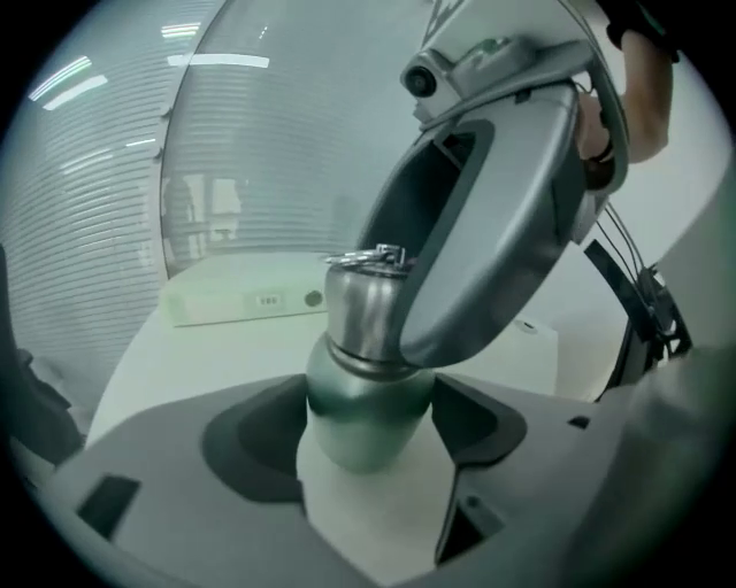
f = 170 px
how far away is the travel cup near (366, 419) from the camera in this shot
roughly 0.062 m

Pixel (352, 369) or pixel (230, 169), farther from camera?
pixel (230, 169)

What's the distance from my viewpoint to pixel (216, 301)?
roughly 0.199 m

camera to pixel (284, 185) distance pls
roughly 0.388 m

Any idea how far the travel cup near (366, 419) is from pixel (347, 357)?
roughly 0.029 m

I want to know how far pixel (216, 301) is from pixel (352, 369).
roughly 0.252 m

If I'm looking through this camera, how far away is pixel (312, 447)?
roughly 0.105 m

